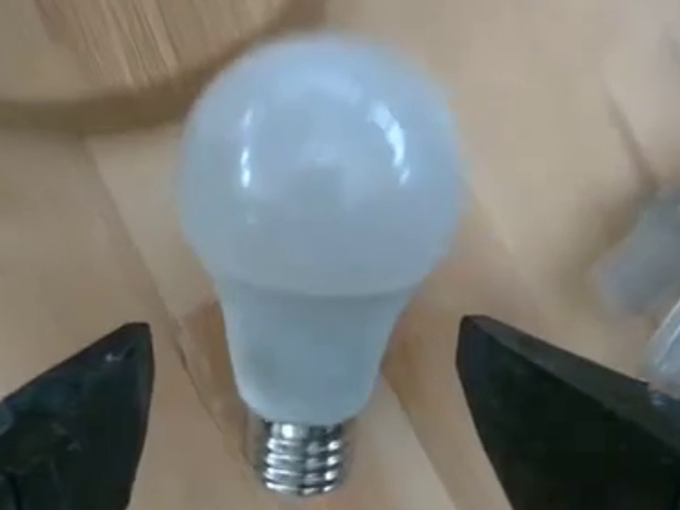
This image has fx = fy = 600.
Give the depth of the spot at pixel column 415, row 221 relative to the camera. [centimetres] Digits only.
10.9
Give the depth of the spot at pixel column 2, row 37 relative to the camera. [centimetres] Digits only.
11.0
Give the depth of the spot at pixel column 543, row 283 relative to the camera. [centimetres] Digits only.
16.1
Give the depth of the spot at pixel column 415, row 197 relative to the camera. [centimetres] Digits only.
10.9
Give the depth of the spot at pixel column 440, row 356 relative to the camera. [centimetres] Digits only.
15.7
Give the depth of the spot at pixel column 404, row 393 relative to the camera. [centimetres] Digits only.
15.6
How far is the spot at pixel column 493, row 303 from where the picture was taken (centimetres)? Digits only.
16.0
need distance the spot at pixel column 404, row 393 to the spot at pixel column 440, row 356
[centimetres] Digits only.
1.3
